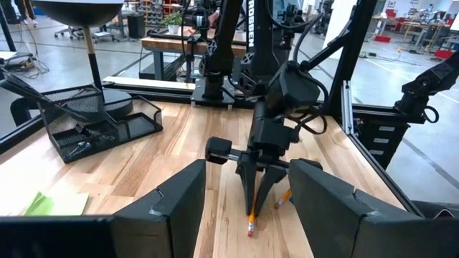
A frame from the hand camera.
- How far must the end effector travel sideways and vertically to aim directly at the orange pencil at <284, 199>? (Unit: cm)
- 8 centimetres to the right and 18 centimetres down to line up with the orange pencil at <284, 199>.
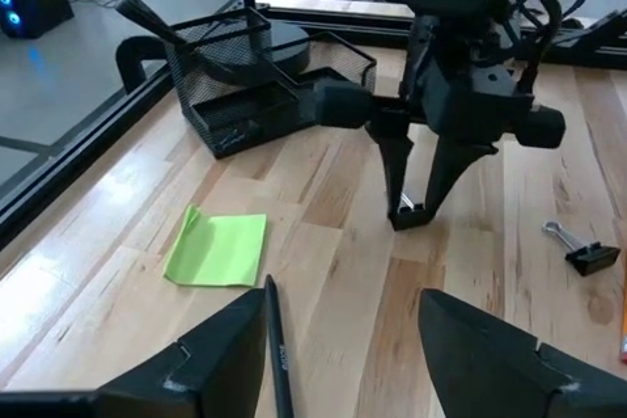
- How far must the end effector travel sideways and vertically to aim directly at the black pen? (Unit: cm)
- 3 centimetres to the left and 12 centimetres down to line up with the black pen.
